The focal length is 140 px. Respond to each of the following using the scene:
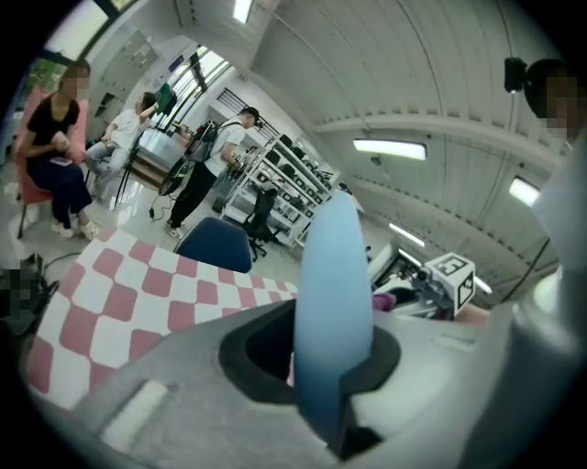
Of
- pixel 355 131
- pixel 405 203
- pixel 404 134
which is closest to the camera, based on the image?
pixel 404 134

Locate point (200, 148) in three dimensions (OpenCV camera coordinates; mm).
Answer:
(-928, -789, 1005)

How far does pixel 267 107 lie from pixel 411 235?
27.125ft

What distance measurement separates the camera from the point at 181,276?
0.324 metres

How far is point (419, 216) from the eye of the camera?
9.305ft

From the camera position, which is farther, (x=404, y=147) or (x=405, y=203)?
(x=405, y=203)

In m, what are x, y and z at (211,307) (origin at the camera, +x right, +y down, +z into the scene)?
(-0.248, 0.207, 0.322)

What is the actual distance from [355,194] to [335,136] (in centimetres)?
246.9

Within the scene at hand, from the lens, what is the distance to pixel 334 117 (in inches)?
88.68

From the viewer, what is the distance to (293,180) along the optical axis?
2.908 m

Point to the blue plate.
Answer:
[334, 292]

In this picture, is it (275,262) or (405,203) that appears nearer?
(275,262)

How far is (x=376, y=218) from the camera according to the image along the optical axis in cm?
475.6

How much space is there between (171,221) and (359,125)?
2988mm

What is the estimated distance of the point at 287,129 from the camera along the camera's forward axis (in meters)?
6.685

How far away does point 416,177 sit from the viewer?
2.063m

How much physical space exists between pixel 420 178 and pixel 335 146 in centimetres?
217.4

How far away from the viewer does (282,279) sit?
2.208 m
